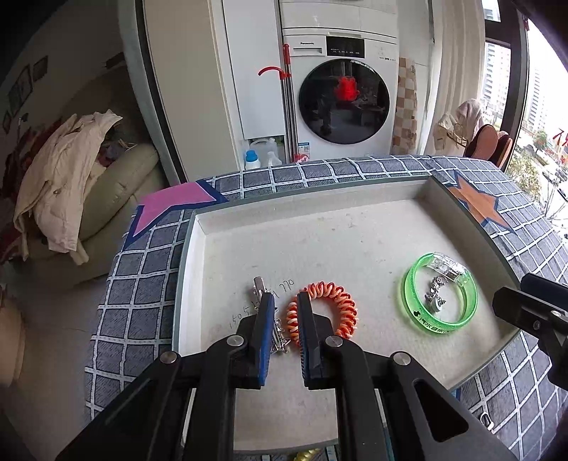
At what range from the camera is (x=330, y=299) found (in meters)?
0.166

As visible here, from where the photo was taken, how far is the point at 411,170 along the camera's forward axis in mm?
301

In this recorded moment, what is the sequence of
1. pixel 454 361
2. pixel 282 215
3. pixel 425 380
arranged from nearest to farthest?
pixel 425 380, pixel 454 361, pixel 282 215

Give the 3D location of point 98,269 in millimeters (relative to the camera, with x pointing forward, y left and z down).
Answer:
(726, 862, 122)

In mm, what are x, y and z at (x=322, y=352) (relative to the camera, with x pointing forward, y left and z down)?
(76, -14, 42)

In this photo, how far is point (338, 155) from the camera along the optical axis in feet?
3.837

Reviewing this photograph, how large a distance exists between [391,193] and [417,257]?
0.090 m

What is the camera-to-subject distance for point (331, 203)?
234mm

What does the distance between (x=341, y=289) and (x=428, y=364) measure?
0.314 ft

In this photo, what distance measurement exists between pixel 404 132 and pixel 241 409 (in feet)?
4.838

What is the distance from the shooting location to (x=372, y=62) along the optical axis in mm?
763

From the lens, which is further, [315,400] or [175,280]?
[175,280]

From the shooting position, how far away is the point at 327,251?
204 mm

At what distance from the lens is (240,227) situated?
0.767 feet

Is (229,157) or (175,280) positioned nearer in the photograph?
(175,280)

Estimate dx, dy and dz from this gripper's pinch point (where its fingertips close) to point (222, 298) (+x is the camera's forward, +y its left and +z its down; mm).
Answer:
(50, 56, 14)

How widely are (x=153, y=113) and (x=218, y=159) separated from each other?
1.199ft

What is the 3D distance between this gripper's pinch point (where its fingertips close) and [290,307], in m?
0.031

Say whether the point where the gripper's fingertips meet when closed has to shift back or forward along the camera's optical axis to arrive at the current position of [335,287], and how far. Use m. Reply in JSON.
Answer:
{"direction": "forward", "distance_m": 0.035}

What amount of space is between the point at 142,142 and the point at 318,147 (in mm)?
930

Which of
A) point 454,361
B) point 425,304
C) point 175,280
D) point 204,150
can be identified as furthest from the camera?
point 204,150

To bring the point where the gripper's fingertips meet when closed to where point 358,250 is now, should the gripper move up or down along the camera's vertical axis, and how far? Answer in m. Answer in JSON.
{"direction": "up", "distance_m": 0.027}

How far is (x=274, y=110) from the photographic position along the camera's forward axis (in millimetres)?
1005

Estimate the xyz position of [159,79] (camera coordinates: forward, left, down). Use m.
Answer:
(0.560, 0.490, -0.629)

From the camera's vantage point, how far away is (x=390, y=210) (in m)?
0.236

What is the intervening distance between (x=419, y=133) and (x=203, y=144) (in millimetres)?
1305

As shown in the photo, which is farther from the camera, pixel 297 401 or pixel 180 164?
pixel 180 164
